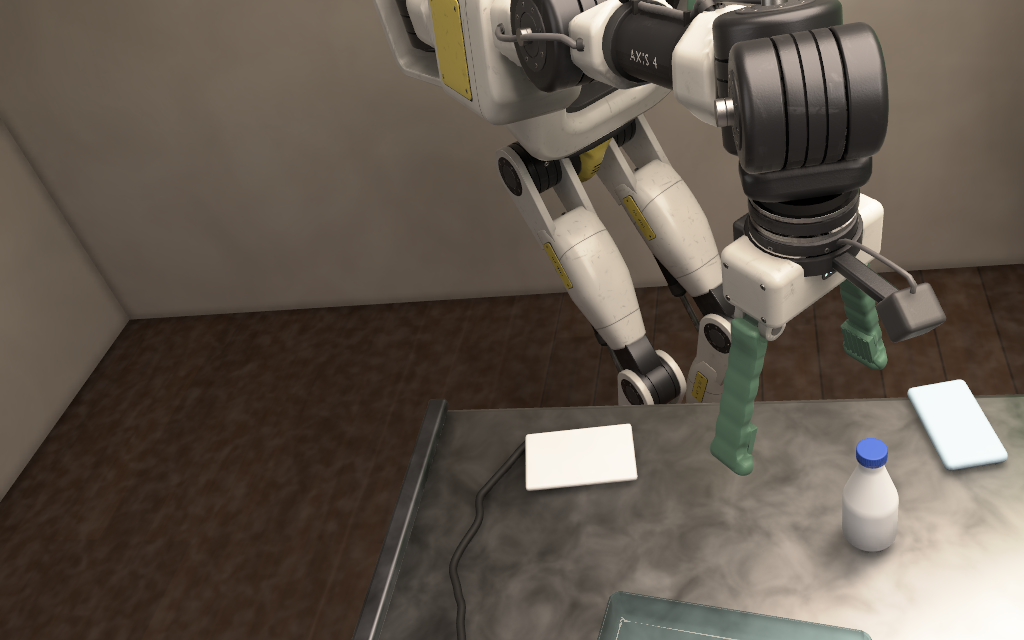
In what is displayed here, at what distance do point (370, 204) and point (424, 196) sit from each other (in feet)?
0.55

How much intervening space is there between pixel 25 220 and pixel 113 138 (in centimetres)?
38.6

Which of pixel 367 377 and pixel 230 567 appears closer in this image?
pixel 230 567

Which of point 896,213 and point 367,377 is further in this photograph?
point 367,377

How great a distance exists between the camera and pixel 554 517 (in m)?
1.14

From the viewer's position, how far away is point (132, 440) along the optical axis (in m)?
2.69

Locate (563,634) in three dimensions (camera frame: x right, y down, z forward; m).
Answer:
(0.056, 0.343, 1.013)

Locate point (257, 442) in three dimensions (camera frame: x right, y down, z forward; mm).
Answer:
(-701, 338, 2559)

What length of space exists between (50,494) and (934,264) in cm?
249.4

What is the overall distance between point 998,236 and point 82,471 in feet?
8.39

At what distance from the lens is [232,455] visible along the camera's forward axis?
2542 mm

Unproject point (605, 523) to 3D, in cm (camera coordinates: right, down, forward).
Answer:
(11.2, 24.4, 111.2)

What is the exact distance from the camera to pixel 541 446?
3.949 ft

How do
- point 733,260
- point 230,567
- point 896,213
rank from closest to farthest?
point 733,260, point 230,567, point 896,213

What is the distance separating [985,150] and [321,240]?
1.80 metres

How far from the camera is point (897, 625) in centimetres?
93.8

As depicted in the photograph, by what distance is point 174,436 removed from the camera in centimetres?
265.7

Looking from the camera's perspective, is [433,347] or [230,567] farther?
[433,347]

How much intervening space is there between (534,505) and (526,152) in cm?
69.4

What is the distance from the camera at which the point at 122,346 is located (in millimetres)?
3061

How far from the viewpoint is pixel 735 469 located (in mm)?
644

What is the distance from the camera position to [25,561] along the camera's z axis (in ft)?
7.91

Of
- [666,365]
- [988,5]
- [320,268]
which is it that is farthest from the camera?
[320,268]
